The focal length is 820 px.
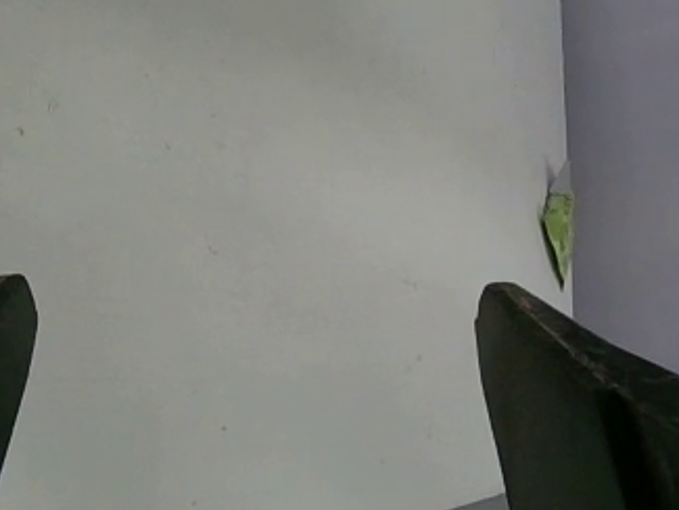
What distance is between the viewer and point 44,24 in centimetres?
32.2

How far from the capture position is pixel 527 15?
0.799m

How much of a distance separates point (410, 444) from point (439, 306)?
10.3 centimetres

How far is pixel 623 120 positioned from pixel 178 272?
2.171ft

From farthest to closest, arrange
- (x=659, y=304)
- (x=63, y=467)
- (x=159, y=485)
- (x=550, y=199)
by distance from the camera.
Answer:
(x=659, y=304) → (x=550, y=199) → (x=159, y=485) → (x=63, y=467)

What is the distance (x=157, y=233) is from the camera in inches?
14.61

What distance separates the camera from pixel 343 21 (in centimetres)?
51.4

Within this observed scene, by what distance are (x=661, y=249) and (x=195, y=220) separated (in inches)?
24.50

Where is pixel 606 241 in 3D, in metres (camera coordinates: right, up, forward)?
(0.284, 0.016, 0.897)

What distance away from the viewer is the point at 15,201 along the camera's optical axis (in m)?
0.308

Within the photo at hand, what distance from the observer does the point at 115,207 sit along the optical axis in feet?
1.150

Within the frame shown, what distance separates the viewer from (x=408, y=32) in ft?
1.925

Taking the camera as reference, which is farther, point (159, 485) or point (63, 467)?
point (159, 485)

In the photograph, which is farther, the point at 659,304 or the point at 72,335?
the point at 659,304

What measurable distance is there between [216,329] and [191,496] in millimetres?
78

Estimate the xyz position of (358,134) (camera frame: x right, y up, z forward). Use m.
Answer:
(0.011, 0.077, 0.523)

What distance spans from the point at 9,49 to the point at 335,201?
9.16 inches

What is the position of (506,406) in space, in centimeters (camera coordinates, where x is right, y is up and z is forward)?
(2.6, -2.4, 13.3)

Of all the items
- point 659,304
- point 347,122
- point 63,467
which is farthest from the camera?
point 659,304

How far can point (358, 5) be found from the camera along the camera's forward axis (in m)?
0.531

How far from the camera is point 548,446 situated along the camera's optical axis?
0.371ft

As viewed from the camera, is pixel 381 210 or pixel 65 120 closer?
pixel 65 120

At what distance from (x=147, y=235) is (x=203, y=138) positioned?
6.2 centimetres
